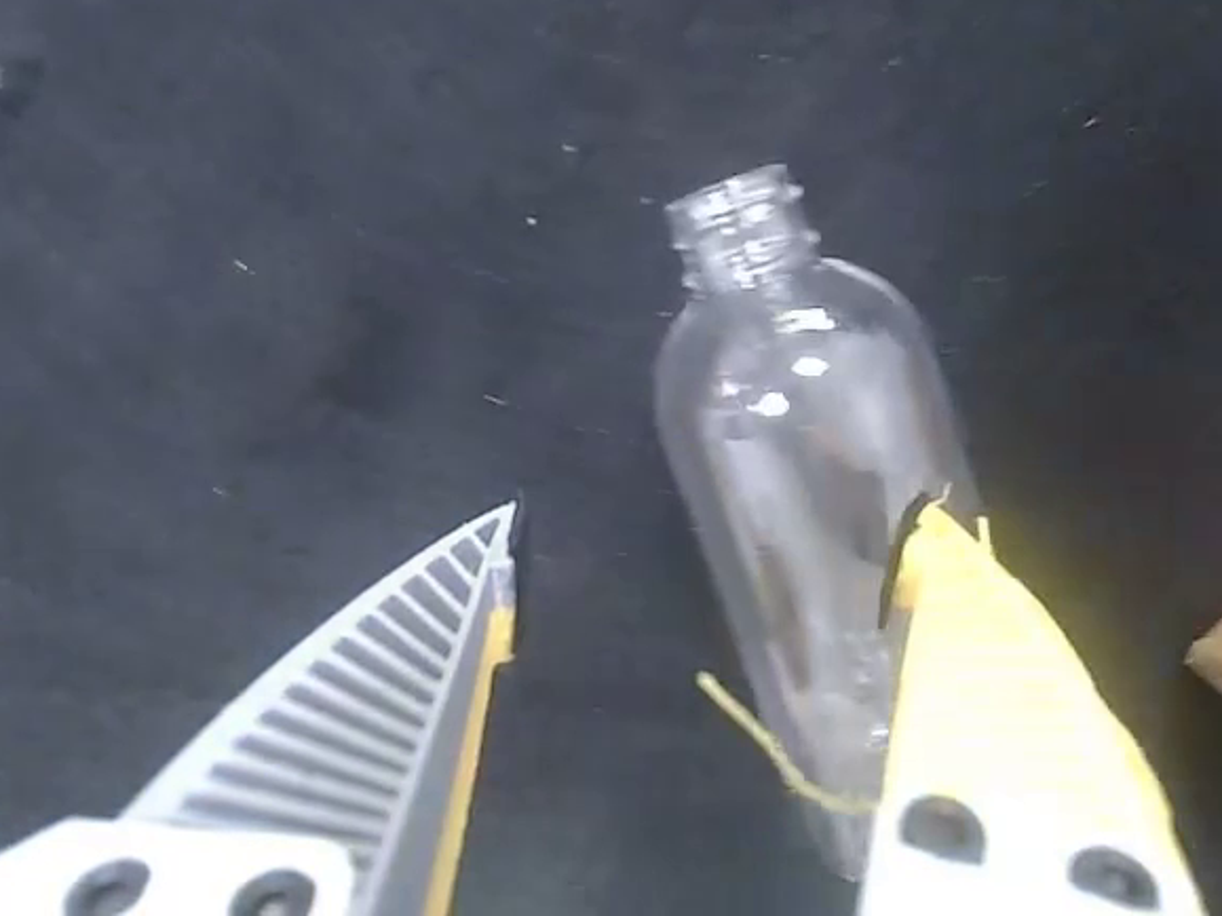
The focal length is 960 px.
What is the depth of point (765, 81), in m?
0.152
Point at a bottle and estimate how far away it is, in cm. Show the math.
Pixel: (805, 410)
Opposite edges: (694, 526), (957, 432)
Size in pixels = √((957 - 694)² + (526 - 432)²) = 279 px
True size ≈ 4.9 cm
Depth = focal length · true size / size in pixels = 960 · 4.9 / 279 = 16.9 cm
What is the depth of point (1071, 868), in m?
0.073
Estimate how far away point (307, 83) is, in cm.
15.3
